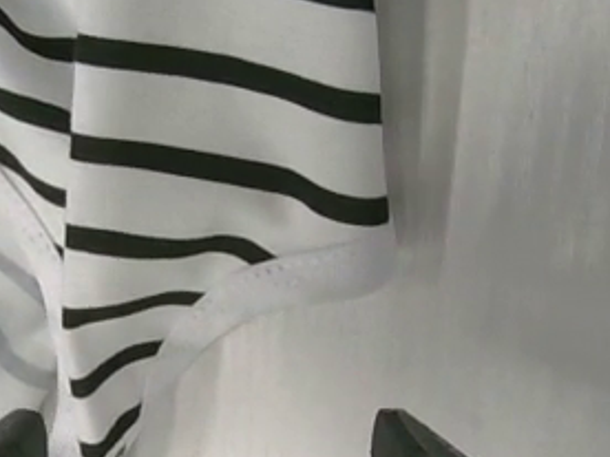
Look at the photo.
the spot at (312, 352) depth	18.9 cm.
farther from camera (the spot at (217, 120) vs the spot at (20, 420))	The spot at (217, 120).
d(the spot at (412, 455), the spot at (217, 171))	6.9 cm.
farther from lens, the spot at (412, 455) or the spot at (197, 122)	The spot at (197, 122).
the spot at (505, 310) distance from lens	16.6 cm.
